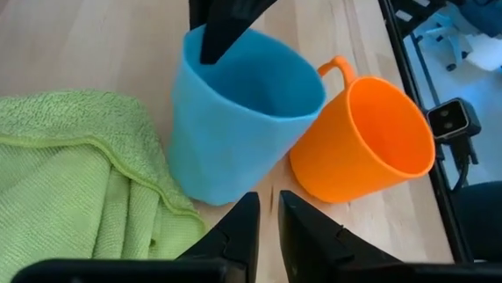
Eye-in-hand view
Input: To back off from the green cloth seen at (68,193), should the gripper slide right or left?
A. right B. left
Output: A
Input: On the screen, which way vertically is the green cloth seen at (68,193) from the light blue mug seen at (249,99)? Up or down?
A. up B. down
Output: B
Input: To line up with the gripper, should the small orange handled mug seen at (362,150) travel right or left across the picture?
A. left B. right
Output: A
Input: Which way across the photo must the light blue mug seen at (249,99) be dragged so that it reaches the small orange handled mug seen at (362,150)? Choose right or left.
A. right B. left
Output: A
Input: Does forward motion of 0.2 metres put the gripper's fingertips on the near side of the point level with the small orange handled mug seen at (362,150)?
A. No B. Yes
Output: A
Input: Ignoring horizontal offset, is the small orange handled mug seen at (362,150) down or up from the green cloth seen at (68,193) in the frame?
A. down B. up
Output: B
